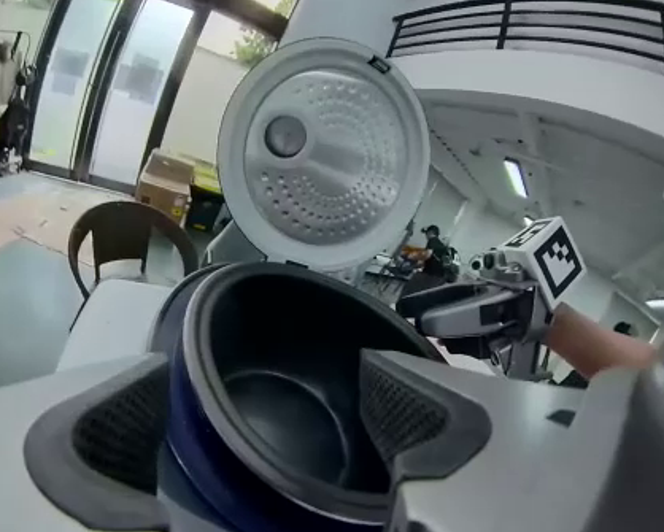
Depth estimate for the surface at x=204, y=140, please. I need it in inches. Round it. 130 inches
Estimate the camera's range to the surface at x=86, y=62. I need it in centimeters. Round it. 160 centimeters
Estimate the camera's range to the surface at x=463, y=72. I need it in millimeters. 2505 millimeters
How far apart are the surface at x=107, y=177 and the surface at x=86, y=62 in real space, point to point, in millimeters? 1911 millimeters
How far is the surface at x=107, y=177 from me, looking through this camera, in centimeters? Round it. 268 centimeters
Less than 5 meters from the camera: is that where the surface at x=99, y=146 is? Yep
